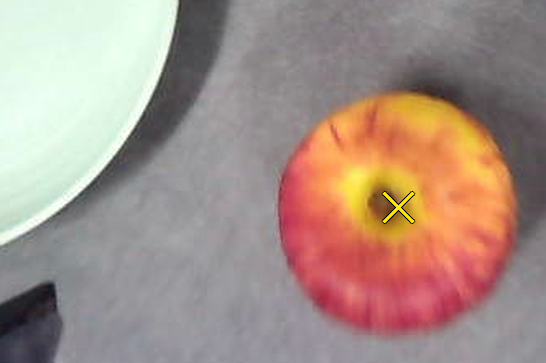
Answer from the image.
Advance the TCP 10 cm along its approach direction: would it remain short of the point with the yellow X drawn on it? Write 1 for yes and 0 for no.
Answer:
0
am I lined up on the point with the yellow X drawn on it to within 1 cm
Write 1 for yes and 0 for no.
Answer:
0
